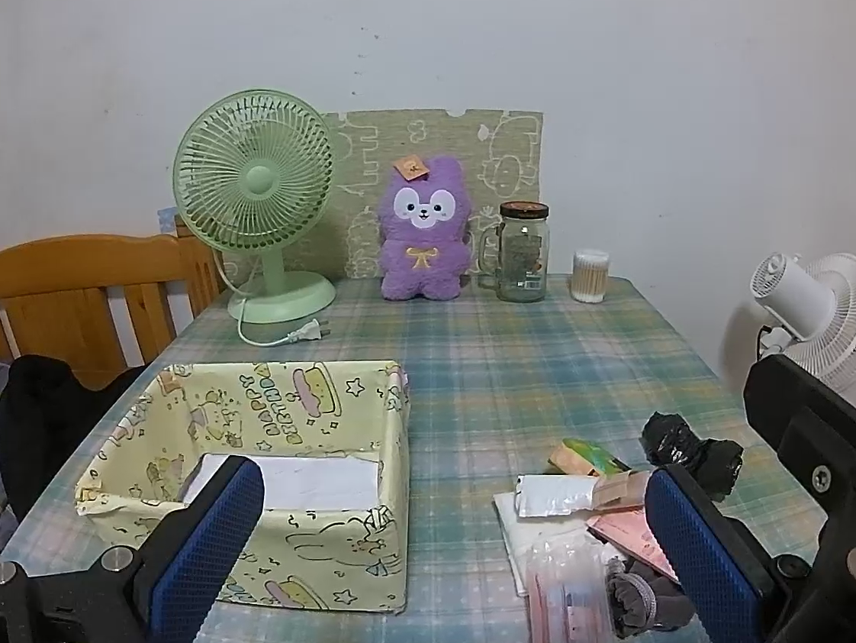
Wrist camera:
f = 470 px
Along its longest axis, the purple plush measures one hundred eighty-three millimetres.
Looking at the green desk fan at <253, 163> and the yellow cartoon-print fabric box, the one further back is the green desk fan.
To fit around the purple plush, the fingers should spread one hundred twenty-eight millimetres.
